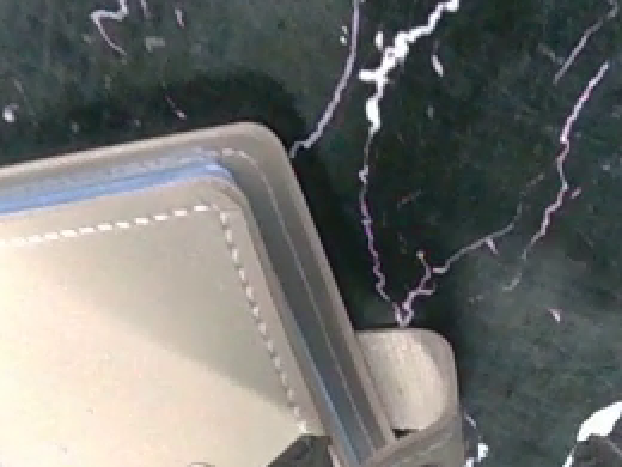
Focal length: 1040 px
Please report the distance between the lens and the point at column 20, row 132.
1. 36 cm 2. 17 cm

2

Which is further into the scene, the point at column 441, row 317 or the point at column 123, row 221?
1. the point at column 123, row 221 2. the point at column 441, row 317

2

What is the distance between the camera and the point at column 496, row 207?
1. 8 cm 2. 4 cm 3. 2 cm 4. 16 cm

4

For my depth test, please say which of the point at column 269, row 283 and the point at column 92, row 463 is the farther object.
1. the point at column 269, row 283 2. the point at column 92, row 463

2

